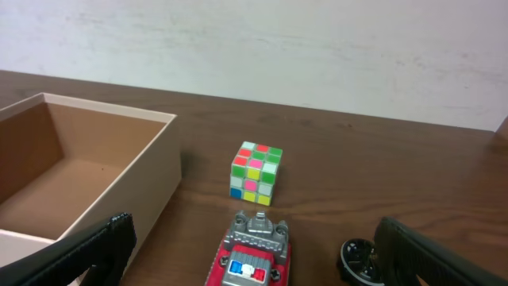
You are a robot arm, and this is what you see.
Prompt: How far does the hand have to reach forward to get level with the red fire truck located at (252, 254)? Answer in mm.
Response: 70 mm

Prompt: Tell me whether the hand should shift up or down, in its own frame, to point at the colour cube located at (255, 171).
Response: down

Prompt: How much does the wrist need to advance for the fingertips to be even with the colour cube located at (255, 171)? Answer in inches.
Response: 7.7 in

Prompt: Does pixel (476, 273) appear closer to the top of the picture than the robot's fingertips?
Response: no

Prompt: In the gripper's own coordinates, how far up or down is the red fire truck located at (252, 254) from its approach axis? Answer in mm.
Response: 88 mm down

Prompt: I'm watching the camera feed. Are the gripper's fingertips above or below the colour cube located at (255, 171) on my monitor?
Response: below

